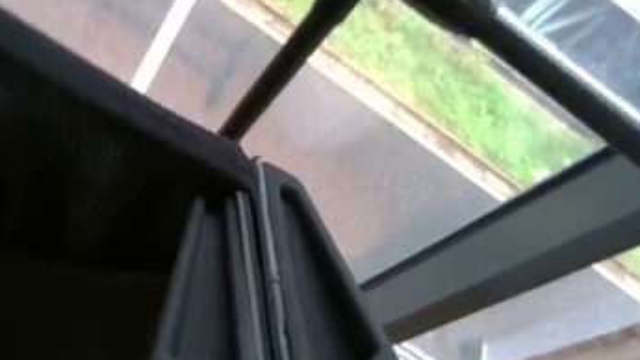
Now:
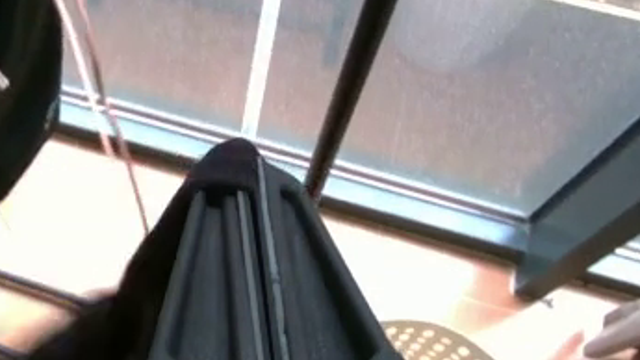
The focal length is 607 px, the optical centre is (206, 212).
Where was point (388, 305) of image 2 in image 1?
hidden
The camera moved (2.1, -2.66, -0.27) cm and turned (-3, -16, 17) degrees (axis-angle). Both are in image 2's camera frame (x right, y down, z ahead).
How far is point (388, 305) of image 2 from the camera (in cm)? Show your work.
Match in image 1: hidden, so can't triangulate
Estimated depth ≈ 148.7 cm
